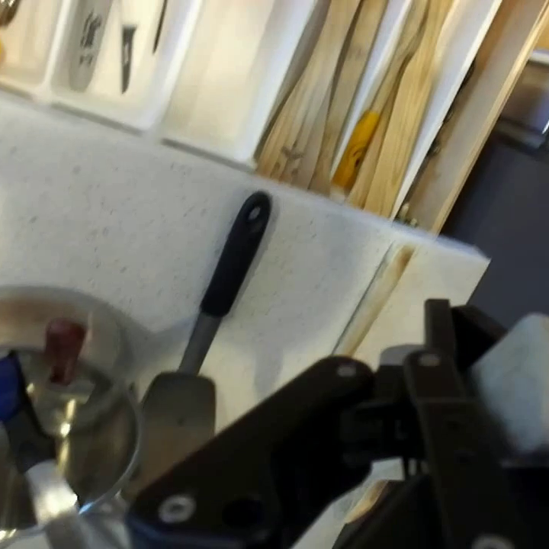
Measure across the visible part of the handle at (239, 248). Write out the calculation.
Physical size ≈ 12.3 cm
Edges: (212, 316), (263, 192)
Size in pixels = √((263 - 212)² + (316 - 192)²) = 134 px
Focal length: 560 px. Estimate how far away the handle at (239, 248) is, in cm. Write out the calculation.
Depth = focal length × physical size / size in pixels = 560 × 12.3 / 134 = 51.4 cm
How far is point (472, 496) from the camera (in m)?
0.078
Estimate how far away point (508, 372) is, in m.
0.123
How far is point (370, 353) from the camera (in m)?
0.599
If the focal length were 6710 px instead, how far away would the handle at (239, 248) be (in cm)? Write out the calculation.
Depth = focal length × physical size / size in pixels = 6710 × 12.3 / 134 = 615.9 cm
